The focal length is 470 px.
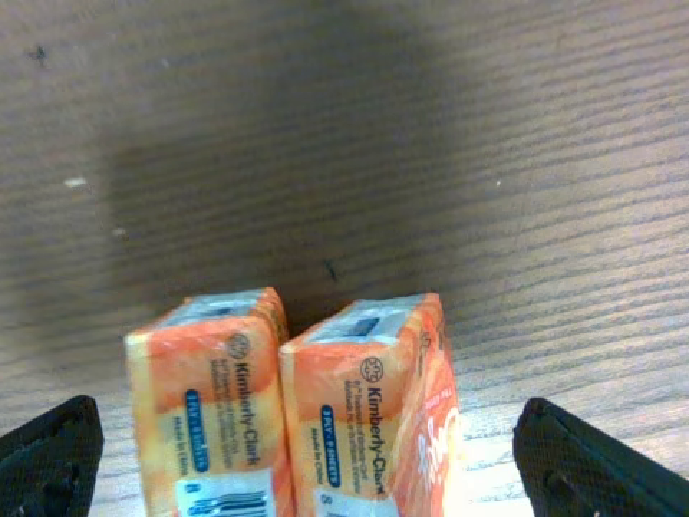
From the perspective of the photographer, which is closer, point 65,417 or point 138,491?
point 65,417

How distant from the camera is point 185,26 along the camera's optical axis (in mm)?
122

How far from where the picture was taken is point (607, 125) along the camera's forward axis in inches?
5.41

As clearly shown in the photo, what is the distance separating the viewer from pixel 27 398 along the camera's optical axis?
0.121m

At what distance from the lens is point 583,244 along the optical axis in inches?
5.45

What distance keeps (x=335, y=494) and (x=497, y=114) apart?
10.6cm

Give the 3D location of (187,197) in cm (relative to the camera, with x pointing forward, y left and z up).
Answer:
(12.4, 4.3, 1.7)

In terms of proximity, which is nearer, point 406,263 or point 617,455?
point 617,455

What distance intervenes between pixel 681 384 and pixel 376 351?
0.380 feet

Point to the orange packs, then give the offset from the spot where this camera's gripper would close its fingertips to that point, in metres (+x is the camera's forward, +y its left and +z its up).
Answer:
(366,388), offset (-0.017, -0.013, 0.012)

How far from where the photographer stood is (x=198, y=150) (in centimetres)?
12.4

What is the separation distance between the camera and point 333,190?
0.129 meters

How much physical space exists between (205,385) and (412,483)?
1.67 inches

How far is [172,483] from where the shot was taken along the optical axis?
7.6 centimetres

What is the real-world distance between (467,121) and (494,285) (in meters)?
0.046

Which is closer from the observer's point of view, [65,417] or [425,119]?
[65,417]

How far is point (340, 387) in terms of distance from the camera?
7.8 centimetres

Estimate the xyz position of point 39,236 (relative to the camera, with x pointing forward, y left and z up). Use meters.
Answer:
(0.120, 0.083, 0.006)
